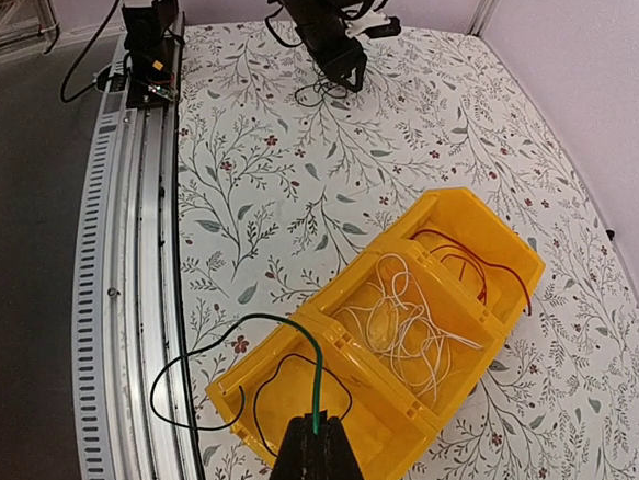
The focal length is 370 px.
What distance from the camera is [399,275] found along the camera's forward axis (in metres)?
0.394

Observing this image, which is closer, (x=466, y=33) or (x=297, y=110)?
(x=297, y=110)

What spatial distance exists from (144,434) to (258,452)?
141 millimetres

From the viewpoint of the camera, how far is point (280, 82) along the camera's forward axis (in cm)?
58.1

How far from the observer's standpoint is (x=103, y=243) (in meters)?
0.402

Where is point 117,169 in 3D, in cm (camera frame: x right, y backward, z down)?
(-27.6, -45.4, -9.7)

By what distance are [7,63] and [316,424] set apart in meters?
0.914

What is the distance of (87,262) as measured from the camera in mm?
387

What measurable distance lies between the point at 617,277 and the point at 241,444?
2.082ft

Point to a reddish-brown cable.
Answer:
(501, 266)

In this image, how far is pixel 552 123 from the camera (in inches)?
26.49

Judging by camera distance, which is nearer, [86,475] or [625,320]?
[86,475]

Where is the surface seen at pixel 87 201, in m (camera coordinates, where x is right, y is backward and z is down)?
(-0.305, -0.424, -0.051)

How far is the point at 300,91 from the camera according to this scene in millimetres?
576

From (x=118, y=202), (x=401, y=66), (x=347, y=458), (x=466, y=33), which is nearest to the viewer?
(x=347, y=458)

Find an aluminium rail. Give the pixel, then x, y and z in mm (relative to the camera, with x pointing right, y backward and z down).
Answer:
(134,253), at (-218, -404, 16)

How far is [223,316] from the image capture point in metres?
0.389

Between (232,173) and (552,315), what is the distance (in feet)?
1.589

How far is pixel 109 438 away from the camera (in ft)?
0.992
